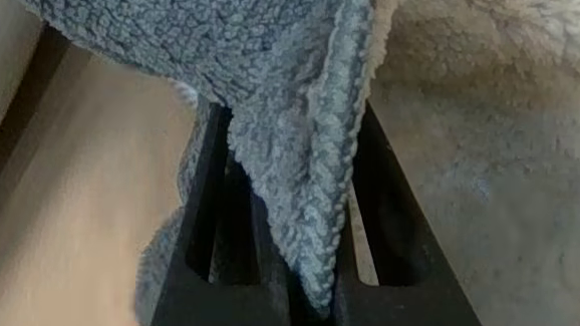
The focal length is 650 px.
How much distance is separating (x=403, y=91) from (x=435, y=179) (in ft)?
0.079

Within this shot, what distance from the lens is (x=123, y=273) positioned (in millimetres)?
274

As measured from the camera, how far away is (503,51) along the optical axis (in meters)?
0.135

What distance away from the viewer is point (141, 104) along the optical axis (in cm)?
24.2

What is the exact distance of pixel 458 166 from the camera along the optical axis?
0.155 meters

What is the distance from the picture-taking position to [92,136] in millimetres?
263

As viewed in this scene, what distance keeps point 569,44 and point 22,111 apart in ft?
0.775

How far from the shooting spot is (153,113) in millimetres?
241

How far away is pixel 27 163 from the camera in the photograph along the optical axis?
0.294 m

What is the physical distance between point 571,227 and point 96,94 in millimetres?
180

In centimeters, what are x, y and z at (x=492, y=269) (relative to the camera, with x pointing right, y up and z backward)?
(4.8, -2.5, -16.2)

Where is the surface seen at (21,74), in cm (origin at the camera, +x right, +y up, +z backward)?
(-11.9, 3.9, -27.2)

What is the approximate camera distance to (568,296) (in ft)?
0.527

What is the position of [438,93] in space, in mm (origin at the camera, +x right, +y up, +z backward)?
(32, 16, -146)

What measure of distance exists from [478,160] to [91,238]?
0.187 metres

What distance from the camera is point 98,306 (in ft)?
0.958

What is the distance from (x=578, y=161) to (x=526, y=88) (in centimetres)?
2.2
